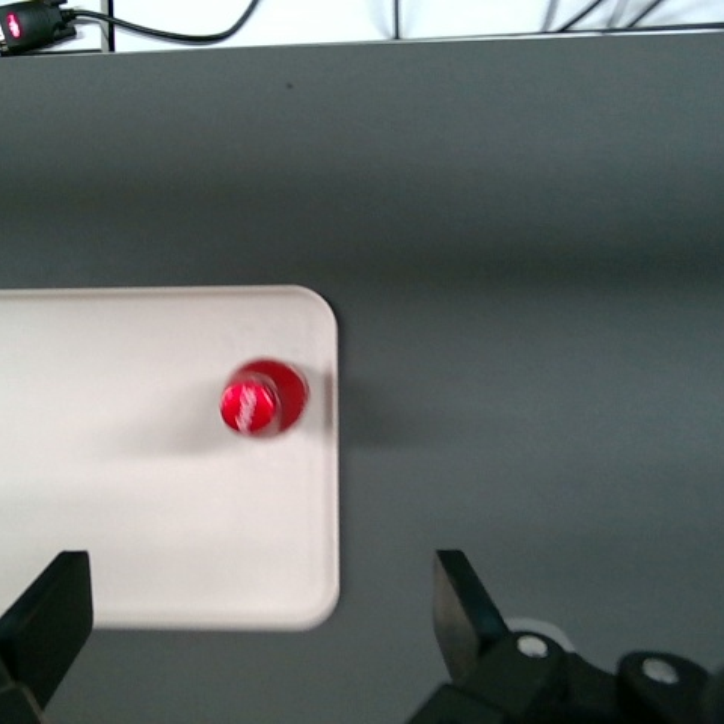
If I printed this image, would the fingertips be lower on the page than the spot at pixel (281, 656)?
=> No.
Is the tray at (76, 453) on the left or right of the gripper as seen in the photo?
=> Left, that's it.
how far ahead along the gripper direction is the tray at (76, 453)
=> I'd say 304 mm.
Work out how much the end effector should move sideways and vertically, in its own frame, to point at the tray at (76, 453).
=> Go 165 mm to the left and 59 mm down.
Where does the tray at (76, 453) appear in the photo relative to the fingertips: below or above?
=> In the photo, the tray at (76, 453) is above the fingertips.
